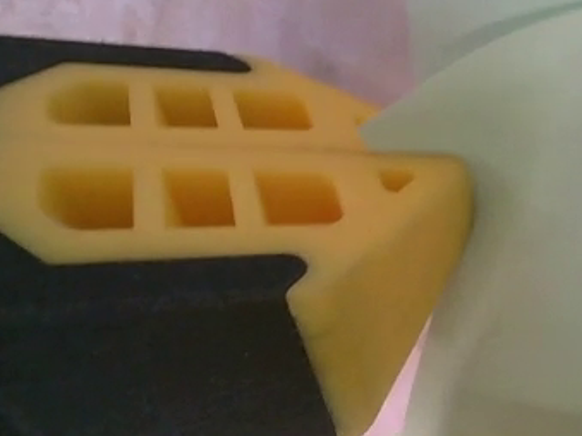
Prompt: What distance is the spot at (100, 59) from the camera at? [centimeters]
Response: 9.1 centimetres.

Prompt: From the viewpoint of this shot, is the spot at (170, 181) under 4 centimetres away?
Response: Nope.

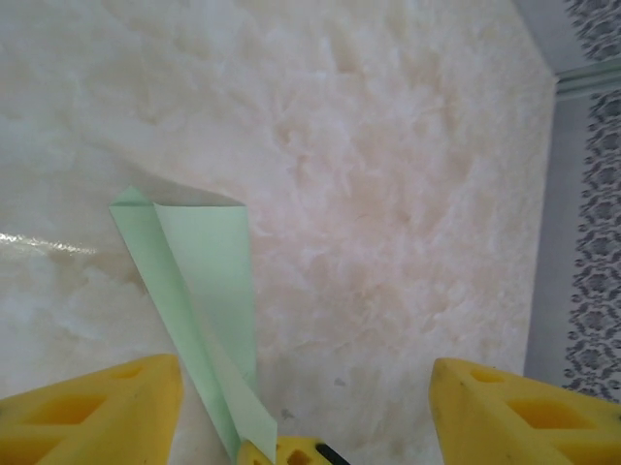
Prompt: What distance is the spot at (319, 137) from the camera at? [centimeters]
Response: 26.7 centimetres.

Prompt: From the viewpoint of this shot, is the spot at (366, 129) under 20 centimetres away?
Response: Nope.

